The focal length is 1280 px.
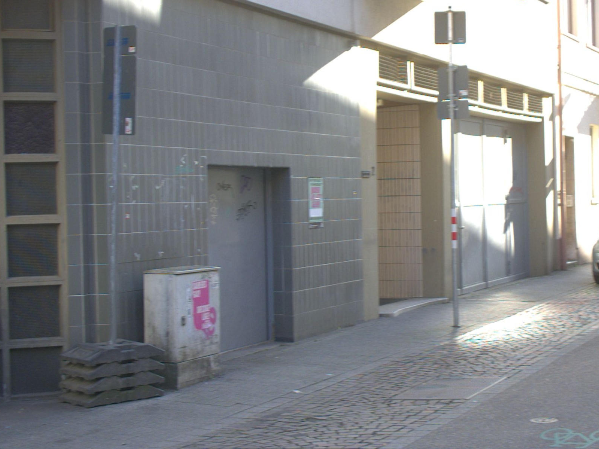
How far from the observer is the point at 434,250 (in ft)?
63.2

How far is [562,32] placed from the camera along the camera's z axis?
25294 mm

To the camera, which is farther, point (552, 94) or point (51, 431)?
point (552, 94)

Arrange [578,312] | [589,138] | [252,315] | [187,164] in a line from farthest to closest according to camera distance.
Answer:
[589,138]
[578,312]
[252,315]
[187,164]

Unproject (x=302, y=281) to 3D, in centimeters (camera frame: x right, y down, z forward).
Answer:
(3, 63, 1412)

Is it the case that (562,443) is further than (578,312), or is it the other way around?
(578,312)

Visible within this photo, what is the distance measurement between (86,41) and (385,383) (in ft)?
13.0

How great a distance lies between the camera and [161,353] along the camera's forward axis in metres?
10.5

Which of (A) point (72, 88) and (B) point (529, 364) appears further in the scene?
(B) point (529, 364)

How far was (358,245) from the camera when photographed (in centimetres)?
1561

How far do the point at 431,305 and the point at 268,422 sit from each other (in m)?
8.62

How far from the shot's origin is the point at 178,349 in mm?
10895

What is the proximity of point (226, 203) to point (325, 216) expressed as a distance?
184 cm

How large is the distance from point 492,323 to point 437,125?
3844 mm

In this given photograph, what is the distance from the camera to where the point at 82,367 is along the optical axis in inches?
404

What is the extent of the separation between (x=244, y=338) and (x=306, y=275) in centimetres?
112

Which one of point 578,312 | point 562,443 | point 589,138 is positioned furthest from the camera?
point 589,138

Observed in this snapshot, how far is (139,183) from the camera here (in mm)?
11013

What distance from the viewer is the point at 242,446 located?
28.5ft

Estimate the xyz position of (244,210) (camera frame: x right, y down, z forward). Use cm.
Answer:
(-58, -15, 1357)

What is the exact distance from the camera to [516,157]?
24.1 metres

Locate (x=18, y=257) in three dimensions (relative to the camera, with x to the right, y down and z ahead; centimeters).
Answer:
(-230, 27, 1051)

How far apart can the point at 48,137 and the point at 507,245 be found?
14219 mm
